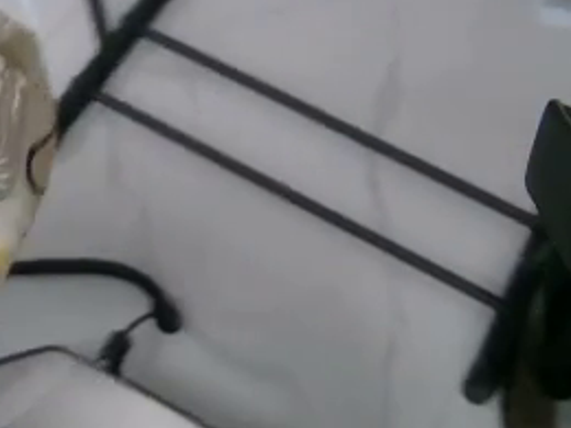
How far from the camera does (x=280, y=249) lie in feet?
3.451

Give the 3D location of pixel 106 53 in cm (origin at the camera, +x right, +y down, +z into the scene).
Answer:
(-28.5, -25.6, 109.6)

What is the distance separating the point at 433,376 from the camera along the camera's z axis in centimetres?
101.1

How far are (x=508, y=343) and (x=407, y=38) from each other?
52.3cm

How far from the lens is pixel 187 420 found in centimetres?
71.1

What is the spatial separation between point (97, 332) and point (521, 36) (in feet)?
2.804

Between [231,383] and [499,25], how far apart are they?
75.7cm

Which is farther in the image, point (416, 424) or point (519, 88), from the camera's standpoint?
point (519, 88)

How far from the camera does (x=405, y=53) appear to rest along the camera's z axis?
1.202 metres

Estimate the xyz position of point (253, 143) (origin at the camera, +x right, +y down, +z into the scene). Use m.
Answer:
(-0.050, -0.111, 1.109)

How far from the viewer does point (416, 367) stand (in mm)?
1014

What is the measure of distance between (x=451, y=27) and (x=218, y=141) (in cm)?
46.0

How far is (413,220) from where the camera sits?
1.092 metres

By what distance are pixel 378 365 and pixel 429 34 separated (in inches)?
22.44

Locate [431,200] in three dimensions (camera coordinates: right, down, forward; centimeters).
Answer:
(21.9, -2.3, 110.3)

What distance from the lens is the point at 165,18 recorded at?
118.0 cm

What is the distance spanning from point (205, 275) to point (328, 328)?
18.7 cm

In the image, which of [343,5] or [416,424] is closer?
[416,424]

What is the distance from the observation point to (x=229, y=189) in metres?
1.075

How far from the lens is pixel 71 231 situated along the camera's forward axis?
1022 mm
